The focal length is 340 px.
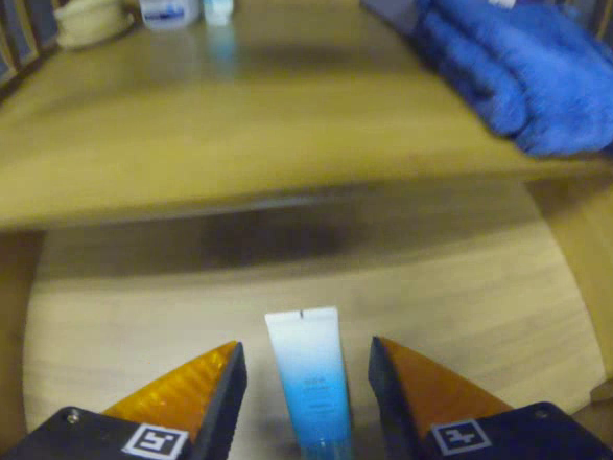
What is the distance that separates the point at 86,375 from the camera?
0.197 meters

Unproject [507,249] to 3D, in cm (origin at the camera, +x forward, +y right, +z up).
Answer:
(27.3, 18.2, -2.2)

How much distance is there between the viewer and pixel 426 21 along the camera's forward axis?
8.02 inches

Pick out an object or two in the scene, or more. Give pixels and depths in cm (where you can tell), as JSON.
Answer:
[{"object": "tube", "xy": [310, 383]}, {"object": "countertop", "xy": [217, 132], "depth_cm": 16.7}]

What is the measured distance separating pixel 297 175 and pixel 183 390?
11.1cm

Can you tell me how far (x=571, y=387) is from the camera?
0.199 meters

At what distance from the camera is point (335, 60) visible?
23.0cm

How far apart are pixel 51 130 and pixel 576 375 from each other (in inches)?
18.43

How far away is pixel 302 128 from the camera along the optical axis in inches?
6.76

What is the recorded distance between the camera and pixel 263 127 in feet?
0.561

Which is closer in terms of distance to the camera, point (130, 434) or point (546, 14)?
point (130, 434)

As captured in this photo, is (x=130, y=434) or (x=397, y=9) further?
(x=397, y=9)

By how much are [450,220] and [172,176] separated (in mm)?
237

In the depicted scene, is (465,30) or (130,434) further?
(465,30)

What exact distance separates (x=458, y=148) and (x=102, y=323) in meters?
0.279

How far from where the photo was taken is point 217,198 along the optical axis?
0.465 ft

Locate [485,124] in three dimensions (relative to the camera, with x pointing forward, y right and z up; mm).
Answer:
(183, 111, 74)

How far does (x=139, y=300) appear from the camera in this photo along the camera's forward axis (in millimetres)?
235
